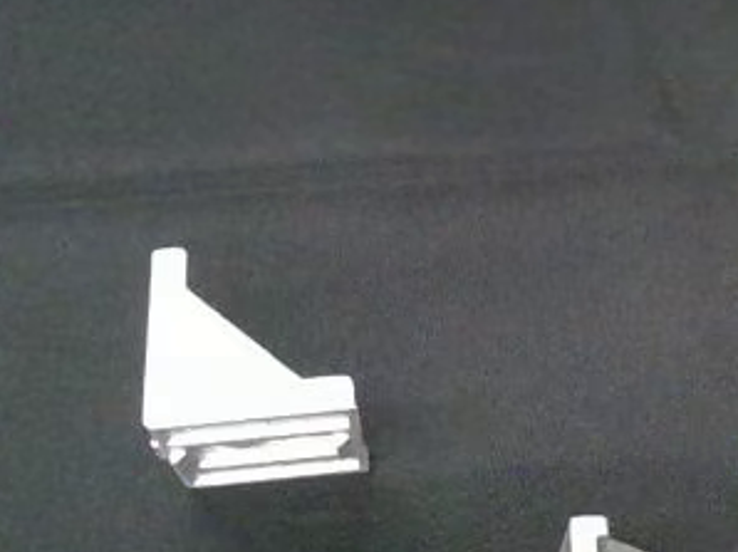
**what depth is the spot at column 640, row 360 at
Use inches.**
8.9

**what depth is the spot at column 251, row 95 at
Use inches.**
10.9

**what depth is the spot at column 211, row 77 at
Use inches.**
11.1

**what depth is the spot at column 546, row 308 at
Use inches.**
9.3

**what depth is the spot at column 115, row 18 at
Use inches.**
11.6

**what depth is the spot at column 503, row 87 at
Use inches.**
10.8

